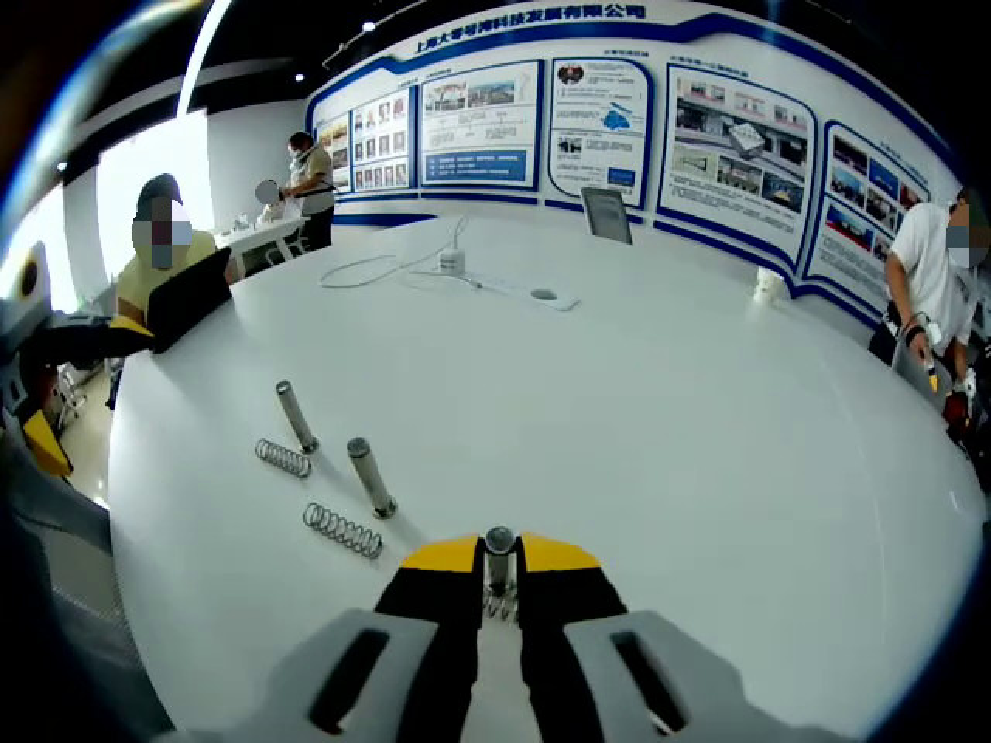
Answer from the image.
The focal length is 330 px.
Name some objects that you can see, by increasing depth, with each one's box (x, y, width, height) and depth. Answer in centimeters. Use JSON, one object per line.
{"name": "metal spring", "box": [483, 584, 36, 38], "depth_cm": 13.4}
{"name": "metal spring", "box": [303, 502, 81, 57], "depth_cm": 16.3}
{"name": "metal spring", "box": [255, 438, 56, 40], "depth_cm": 19.7}
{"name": "white power adapter", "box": [438, 231, 28, 45], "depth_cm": 49.6}
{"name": "white paper cup", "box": [754, 266, 30, 37], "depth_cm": 53.7}

